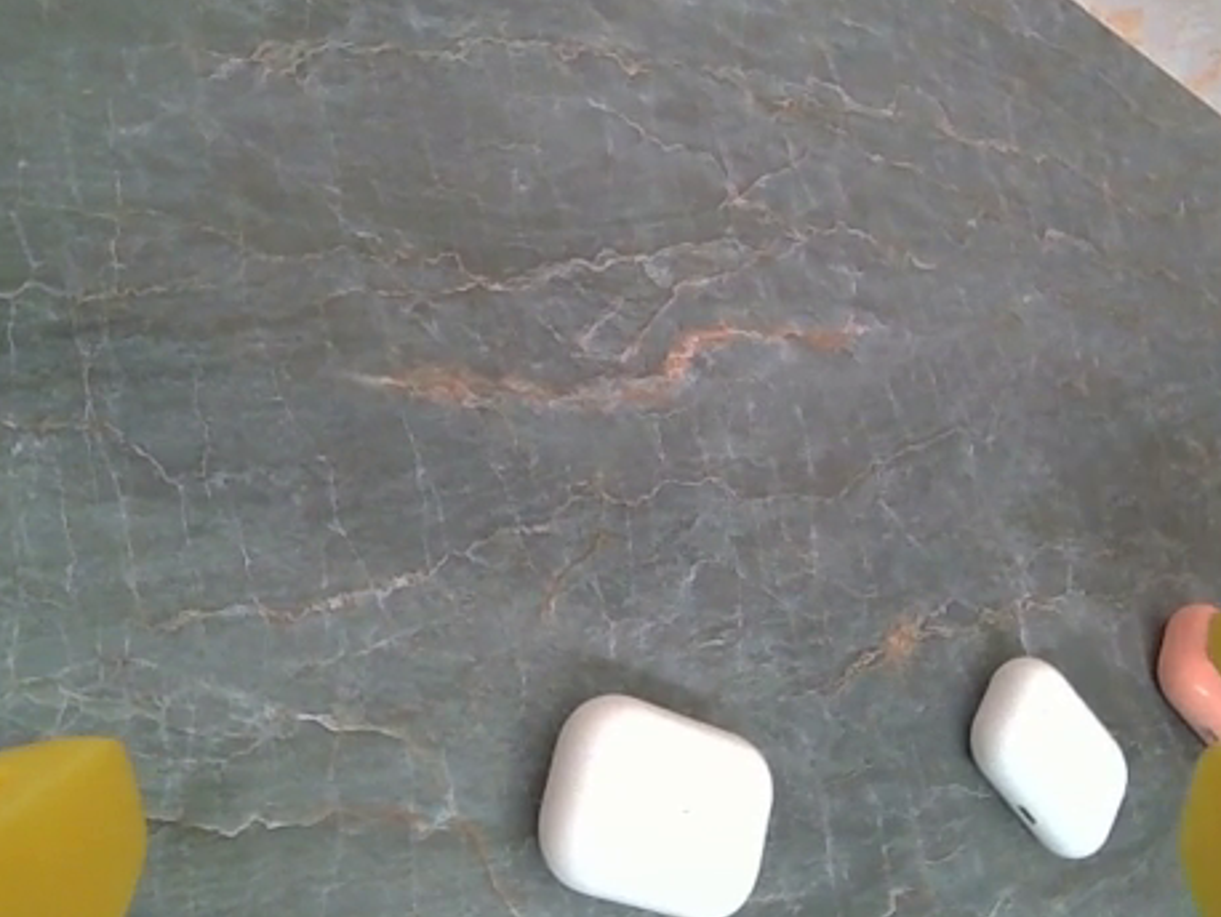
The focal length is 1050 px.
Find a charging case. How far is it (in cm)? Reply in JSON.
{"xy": [1046, 753], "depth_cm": 32.2}
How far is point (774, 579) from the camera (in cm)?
30.6
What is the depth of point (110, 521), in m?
0.213
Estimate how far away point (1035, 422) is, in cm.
40.1
